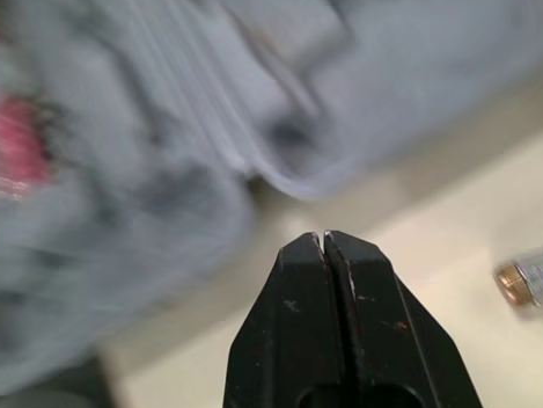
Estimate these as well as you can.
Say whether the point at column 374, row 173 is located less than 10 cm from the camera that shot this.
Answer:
No
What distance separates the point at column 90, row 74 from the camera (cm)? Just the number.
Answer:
19.1
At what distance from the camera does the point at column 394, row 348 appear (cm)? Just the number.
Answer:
6.1
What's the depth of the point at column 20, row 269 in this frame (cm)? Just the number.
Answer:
17.9
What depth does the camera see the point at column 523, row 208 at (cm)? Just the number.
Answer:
13.4
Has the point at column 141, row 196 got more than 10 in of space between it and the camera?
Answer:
No
